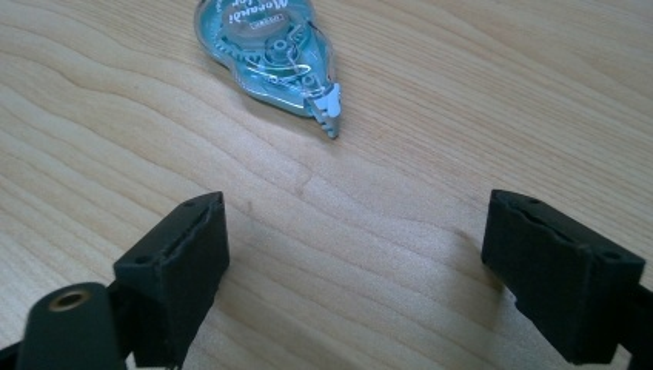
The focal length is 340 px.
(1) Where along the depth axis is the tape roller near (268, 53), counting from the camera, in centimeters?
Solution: 13.0
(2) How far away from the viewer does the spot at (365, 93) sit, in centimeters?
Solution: 13.5
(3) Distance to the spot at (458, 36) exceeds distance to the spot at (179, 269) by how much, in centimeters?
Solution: 8.8
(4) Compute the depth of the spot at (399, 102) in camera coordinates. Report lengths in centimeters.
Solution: 13.3
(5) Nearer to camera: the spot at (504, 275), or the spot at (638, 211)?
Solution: spot at (504, 275)
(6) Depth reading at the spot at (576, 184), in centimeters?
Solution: 11.5
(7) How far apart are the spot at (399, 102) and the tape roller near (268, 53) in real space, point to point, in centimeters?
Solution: 5.5
